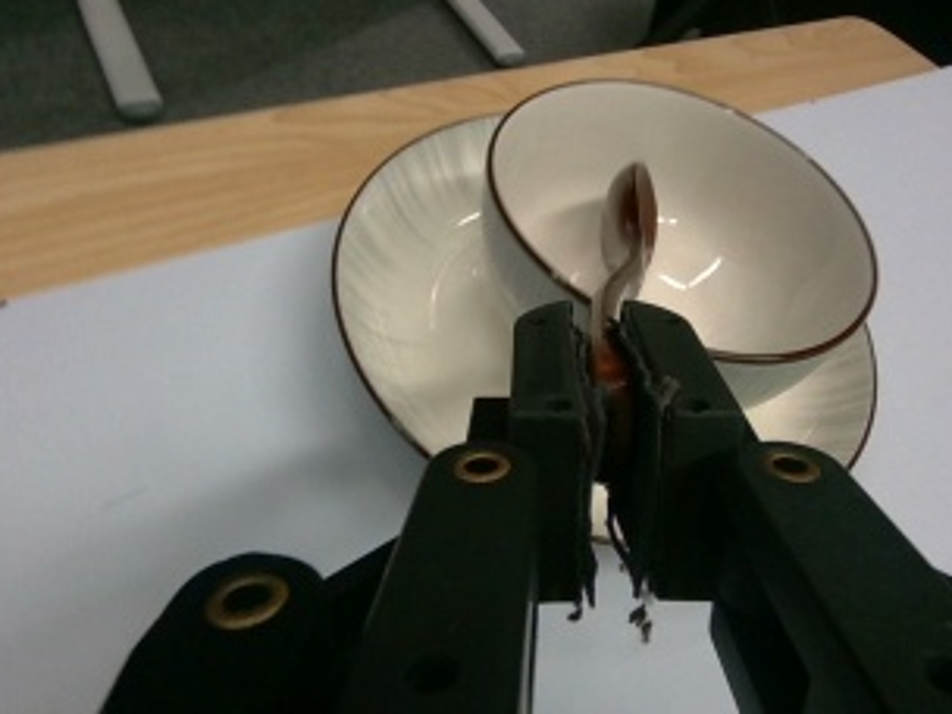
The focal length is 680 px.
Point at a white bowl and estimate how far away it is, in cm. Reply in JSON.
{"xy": [765, 267], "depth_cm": 22.0}
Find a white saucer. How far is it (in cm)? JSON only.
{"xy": [424, 314], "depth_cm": 22.6}
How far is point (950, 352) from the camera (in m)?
0.285
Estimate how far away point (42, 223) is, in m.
0.250
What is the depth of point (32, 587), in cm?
16.2
